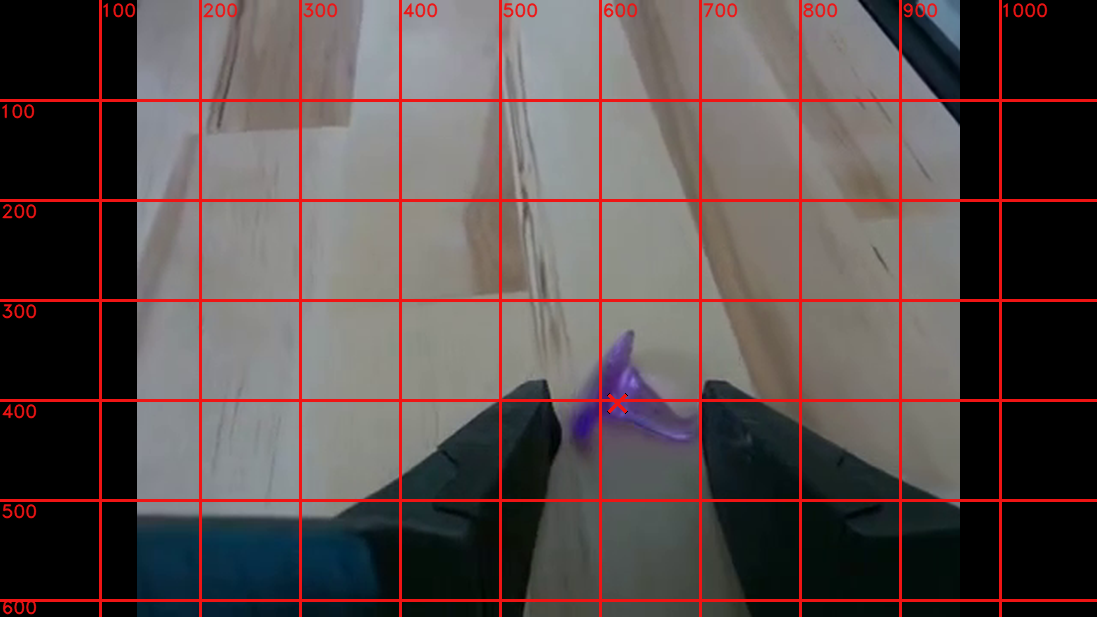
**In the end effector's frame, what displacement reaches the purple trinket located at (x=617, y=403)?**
0.3 cm to the left; 0.3 cm up; 0.3 cm back

